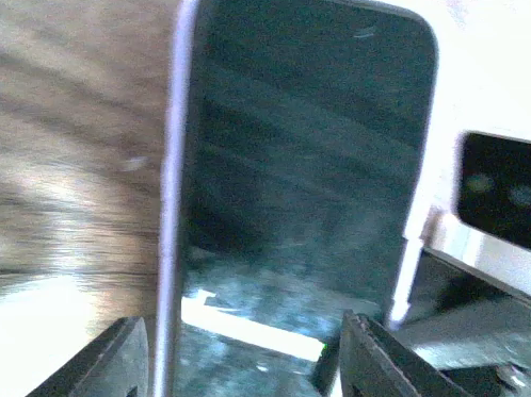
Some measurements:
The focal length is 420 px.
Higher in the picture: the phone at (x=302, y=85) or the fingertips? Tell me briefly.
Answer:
The phone at (x=302, y=85) is higher in the picture.
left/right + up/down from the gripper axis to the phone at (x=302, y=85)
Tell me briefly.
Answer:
The gripper should go 0.7 inches right and 1.8 inches up.
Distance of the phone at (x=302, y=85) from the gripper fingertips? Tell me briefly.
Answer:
It's 3.0 inches.
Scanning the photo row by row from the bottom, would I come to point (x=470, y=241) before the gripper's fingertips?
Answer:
No.
